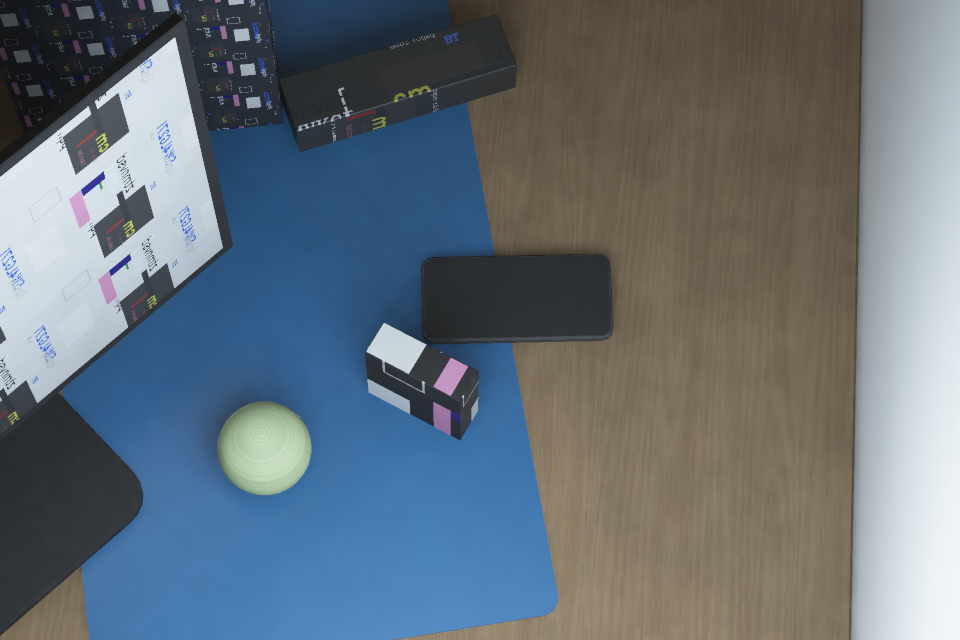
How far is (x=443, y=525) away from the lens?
168.0 centimetres

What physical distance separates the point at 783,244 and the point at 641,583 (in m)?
0.29

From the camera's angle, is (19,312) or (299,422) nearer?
(19,312)

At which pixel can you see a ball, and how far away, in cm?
(264,448), 163.2 cm

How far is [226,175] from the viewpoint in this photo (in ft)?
5.85

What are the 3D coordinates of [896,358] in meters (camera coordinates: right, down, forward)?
(0.277, 0.026, 1.558)

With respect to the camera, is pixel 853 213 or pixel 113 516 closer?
pixel 113 516

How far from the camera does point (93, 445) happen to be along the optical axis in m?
1.69

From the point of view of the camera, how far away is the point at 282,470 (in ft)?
5.38

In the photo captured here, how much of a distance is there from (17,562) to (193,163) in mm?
336

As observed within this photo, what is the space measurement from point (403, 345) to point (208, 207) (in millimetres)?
170

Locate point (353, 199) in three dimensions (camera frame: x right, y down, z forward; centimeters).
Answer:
(-9.6, -9.1, 177.7)

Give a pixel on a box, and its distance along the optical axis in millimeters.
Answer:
[422,381], 1634 millimeters

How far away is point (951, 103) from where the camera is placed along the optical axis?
4.663ft

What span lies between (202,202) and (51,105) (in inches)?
8.45

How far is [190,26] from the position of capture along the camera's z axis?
5.401ft

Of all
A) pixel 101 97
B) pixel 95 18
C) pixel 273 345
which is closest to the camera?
pixel 101 97

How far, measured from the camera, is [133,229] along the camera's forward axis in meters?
1.53

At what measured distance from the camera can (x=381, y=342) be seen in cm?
164.5
